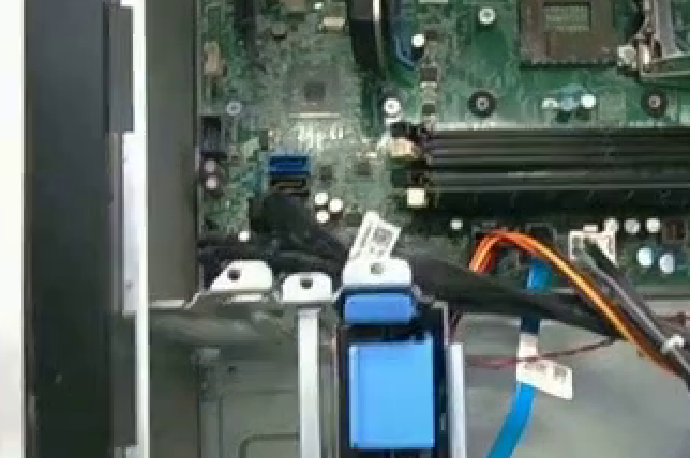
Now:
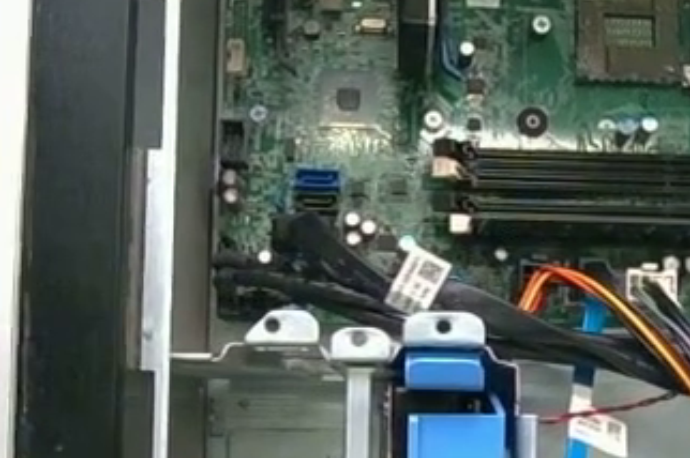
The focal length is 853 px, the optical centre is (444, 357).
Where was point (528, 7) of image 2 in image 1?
[474, 0]
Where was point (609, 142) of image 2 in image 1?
[553, 119]
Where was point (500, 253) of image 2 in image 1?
[455, 223]
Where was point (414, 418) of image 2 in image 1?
[354, 348]
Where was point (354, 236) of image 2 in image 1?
[323, 214]
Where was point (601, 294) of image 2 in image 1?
[541, 253]
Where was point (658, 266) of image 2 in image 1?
[598, 228]
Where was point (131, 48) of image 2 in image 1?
[105, 50]
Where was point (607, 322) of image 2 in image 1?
[551, 280]
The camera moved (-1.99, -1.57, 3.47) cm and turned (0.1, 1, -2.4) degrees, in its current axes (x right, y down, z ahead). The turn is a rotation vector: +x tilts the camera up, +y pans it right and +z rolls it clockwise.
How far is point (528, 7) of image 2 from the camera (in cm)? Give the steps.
Match in image 1: (474, 0)
Lens distortion: small
Corrected for the turn = (474, 0) rotated by (-0.1, -1, 2.4) degrees = (474, 3)
Disparity in x = 474 − 528 = -54 px
Pixels from centre = 474 − 444 = 30 px
Depth = (focal length × move right − pixels from centre × move ahead) / disparity = (853 × (-1.99) − 30 × 3.47) / (-54) = (-1697.47 − 104.1) / (-54) = -1801.57 / (-54) = 33.4 cm
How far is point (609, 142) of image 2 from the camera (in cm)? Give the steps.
Match in image 1: (553, 119)
Lens distortion: small
Corrected for the turn = (553, 119) rotated by (-0.1, -1, 2.4) degrees = (548, 126)
Disparity in x = 548 − 609 = -61 px
Pixels from centre = 548 − 444 = 104 px
Depth = (focal length × move right − pixels from centre × move ahead) / disparity = (853 × (-1.99) − 104 × 3.47) / (-61) = (-1697.47 − 360.88) / (-61) = -2058.35 / (-61) = 33.7 cm
